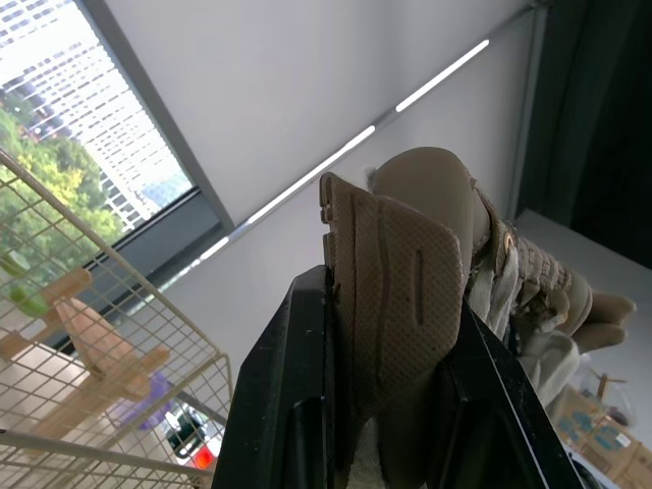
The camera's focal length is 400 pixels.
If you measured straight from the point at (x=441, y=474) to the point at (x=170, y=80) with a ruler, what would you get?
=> 927 millimetres
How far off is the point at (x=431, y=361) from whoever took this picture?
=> 63 millimetres
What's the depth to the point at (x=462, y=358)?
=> 63 millimetres
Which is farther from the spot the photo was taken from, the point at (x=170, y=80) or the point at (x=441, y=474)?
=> the point at (x=170, y=80)
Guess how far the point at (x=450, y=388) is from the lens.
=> 60 millimetres
